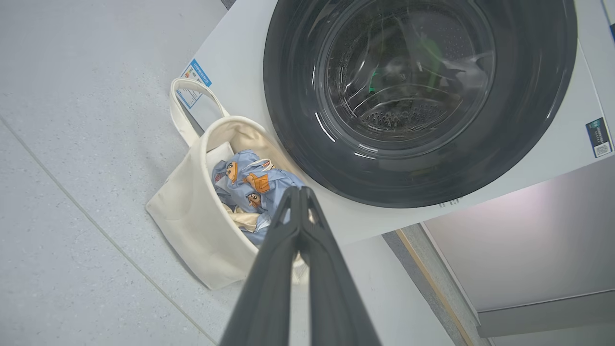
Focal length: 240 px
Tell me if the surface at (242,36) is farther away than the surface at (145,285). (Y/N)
Y
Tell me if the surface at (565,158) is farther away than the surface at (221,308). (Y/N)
N
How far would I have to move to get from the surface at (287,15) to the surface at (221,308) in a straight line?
60.3 centimeters
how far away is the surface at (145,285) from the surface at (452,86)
66.6 centimeters
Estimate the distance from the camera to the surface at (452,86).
42.3 centimeters
